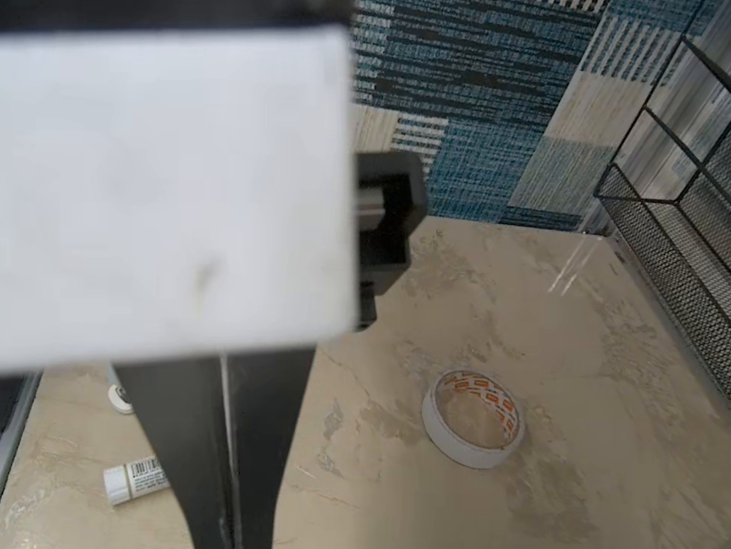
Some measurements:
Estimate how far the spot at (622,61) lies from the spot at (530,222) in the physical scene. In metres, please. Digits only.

0.234

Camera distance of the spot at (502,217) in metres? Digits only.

0.839

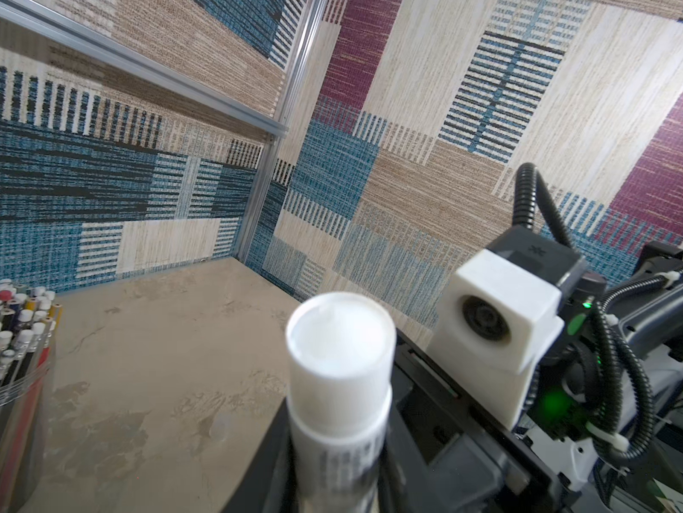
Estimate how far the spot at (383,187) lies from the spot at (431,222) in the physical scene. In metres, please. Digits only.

0.146

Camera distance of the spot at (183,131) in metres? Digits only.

0.589

